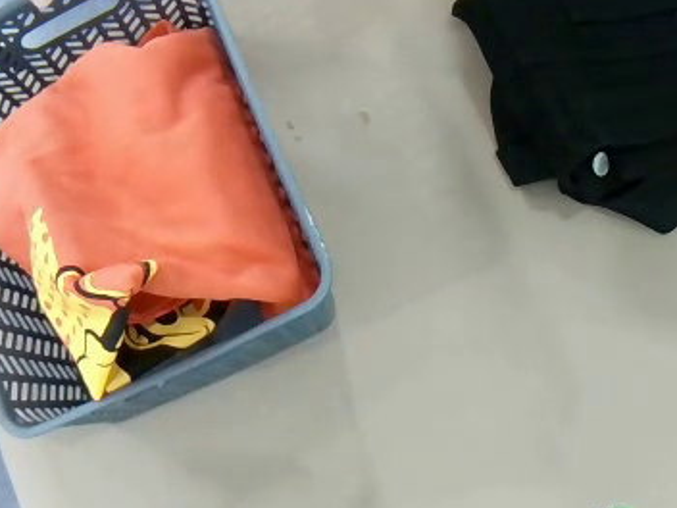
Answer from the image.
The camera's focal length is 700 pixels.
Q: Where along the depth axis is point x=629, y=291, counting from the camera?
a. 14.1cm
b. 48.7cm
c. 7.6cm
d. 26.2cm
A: b
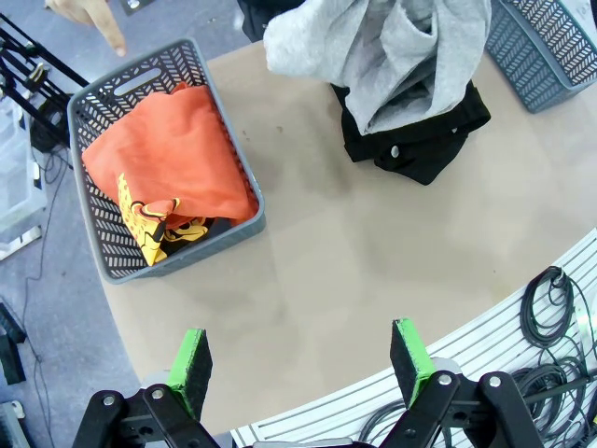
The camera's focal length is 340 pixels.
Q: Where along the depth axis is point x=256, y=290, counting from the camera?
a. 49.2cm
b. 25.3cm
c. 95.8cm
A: a
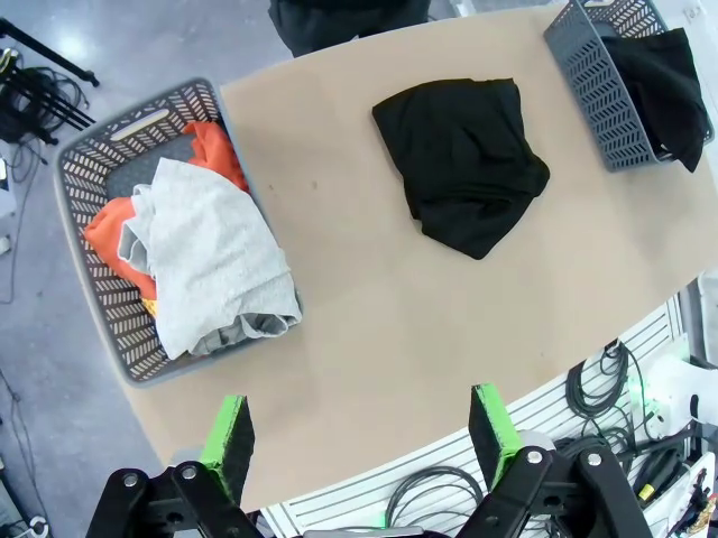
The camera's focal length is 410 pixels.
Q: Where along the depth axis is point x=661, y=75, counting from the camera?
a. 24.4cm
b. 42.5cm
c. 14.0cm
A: b
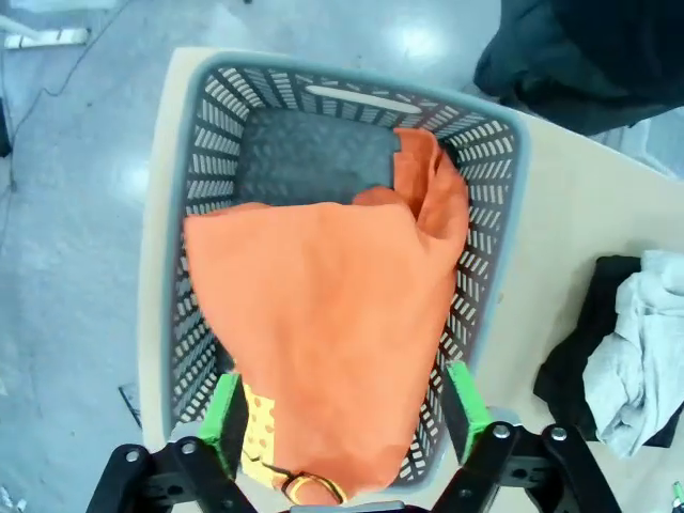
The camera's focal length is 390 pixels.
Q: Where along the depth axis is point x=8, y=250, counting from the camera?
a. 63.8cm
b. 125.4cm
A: b
